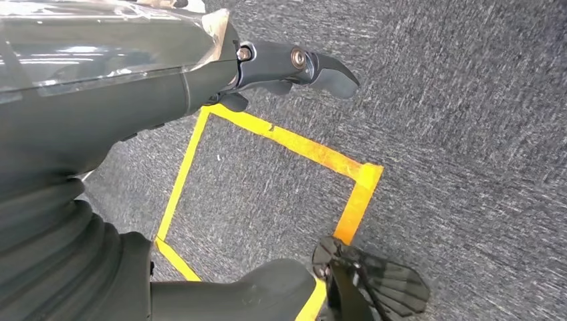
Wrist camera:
In this photo, does the point at (301, 193) lie less than 90 centimetres from the point the shot was taken from? (Y/N)
Y
Estimate the camera's range to the point at (477, 182). Tell me briefly.
The depth of the point at (477, 182) is 47.5 centimetres.
Is it the point at (413, 223) or the point at (512, 220) that's farther from the camera? Use a full sentence.
Of the point at (413, 223) and the point at (512, 220), the more distant from the viewpoint is the point at (413, 223).
how far between the point at (492, 162) and the point at (512, 220)
Use a full sentence.
distance from the point at (492, 162) to the point at (512, 220) is roughly 9.5 centimetres
